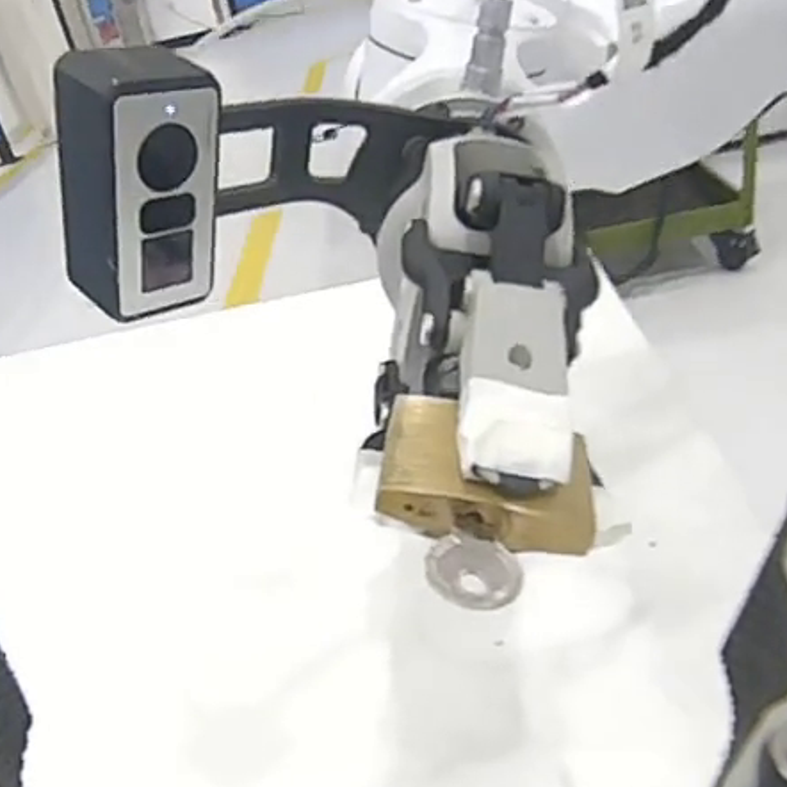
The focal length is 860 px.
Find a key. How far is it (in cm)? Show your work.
Position in the image: (476, 577)
Edge pixels: (426, 564), (521, 585)
Apparent size = √((521 − 426)² + (585 − 564)²) = 97 px
True size ≈ 2.0 cm
Depth = focal length × true size / apparent size = 860 × 2.0 / 97 = 17.7 cm
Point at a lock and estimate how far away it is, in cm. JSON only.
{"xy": [417, 449], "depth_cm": 17.9}
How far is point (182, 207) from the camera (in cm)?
23.0
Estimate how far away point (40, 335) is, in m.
2.443
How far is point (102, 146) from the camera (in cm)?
20.9
